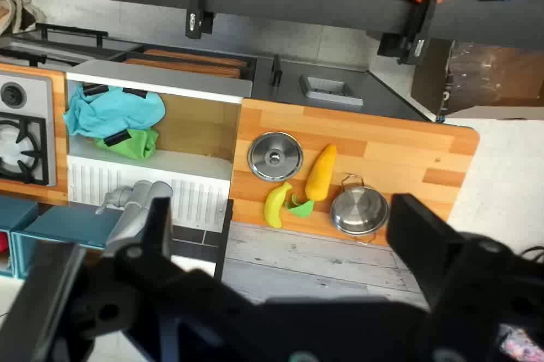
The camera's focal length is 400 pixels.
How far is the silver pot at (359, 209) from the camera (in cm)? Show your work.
Physical span ≈ 8.8 cm
Endpoints: (359, 186), (359, 235)
Apparent span = 235 − 186 = 49 px
Distance from the camera = focal length × physical span / apparent span = 400 × 8.8 / 49 = 71.8 cm
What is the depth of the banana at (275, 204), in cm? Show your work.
Physical span ≈ 8.6 cm
Endpoints: (270, 226), (281, 184)
Apparent span = √((281 − 270)² + (226 − 184)²) = 43 px
Distance from the camera = focal length × physical span / apparent span = 400 × 8.6 / 43 = 80.0 cm
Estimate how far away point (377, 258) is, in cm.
71.1
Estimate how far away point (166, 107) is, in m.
0.828
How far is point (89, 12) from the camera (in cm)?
125.9
